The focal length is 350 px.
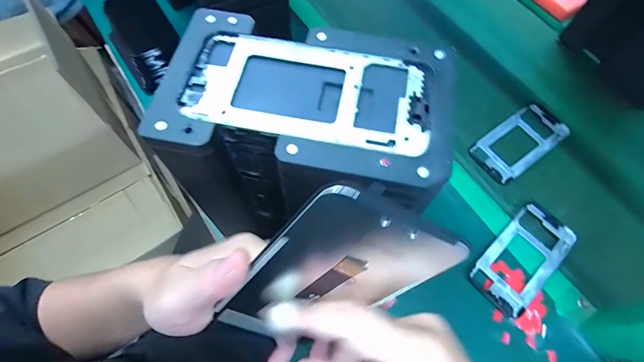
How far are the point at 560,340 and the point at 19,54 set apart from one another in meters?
1.143

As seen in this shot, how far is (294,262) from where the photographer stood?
0.667ft

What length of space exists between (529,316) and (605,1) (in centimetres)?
50.7

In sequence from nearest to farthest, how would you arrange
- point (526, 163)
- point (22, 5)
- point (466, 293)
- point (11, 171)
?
1. point (466, 293)
2. point (526, 163)
3. point (11, 171)
4. point (22, 5)

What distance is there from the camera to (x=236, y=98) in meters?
0.226

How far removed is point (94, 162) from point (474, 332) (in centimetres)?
74.6

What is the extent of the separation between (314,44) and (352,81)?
39mm

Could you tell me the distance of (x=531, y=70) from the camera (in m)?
0.666

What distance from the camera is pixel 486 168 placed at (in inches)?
20.65

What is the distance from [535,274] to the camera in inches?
17.47

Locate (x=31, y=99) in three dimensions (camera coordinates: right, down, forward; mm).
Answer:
(-439, -123, 529)

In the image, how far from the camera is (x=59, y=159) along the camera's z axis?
65.9 centimetres

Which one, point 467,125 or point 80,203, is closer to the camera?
point 467,125

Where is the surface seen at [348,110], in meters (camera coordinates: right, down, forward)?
(0.017, -0.045, 0.223)

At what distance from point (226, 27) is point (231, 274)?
17.6 centimetres

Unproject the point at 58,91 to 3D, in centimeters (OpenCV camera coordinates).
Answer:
(-40.2, -13.7, 53.3)

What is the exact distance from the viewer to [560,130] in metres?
0.551

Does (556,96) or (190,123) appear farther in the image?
(556,96)

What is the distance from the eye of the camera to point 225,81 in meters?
0.230

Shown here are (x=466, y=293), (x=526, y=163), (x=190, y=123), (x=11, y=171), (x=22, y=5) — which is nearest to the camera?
(x=190, y=123)

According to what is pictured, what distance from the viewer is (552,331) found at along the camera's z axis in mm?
417

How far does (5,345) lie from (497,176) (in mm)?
581
